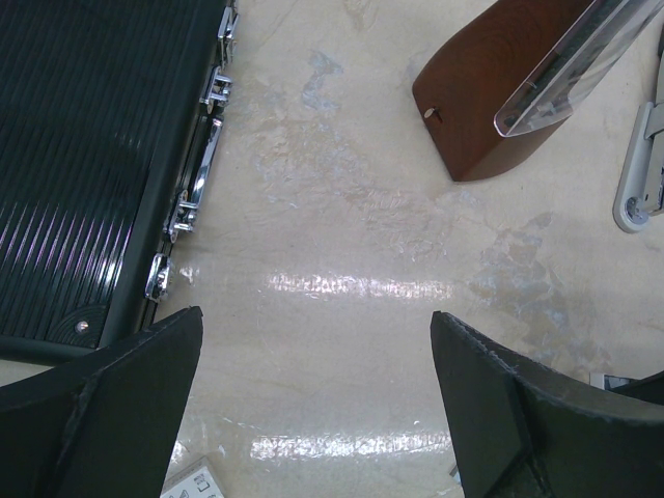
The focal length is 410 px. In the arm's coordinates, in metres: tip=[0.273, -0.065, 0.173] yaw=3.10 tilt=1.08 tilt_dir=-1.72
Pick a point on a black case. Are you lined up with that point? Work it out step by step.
Black case: pixel (105, 119)
Spot straight below the gripper: (278, 333)
Error right in the picture ≈ -0.114 m
Error up in the picture ≈ 0.122 m
Picture right, in the arm's axes = (cos(yaw), sin(yaw)) = (cos(3.10), sin(3.10)) = (-0.999, 0.042)
Picture up, in the arm's axes = (-sin(yaw), cos(yaw)) = (-0.042, -0.999)
Move = error right × picture right + error up × picture up = -0.114 × (-0.999, 0.042) + 0.122 × (-0.042, -0.999) = (0.109, -0.127) m
Goal = tip + move = (0.273, -0.065) + (0.109, -0.127) = (0.382, -0.192) m
Distance to move = √(0.109² + (-0.127)²) = 0.167 m
Lined up (within 0.02 m)? 0.167 ≥ 0.02, so no
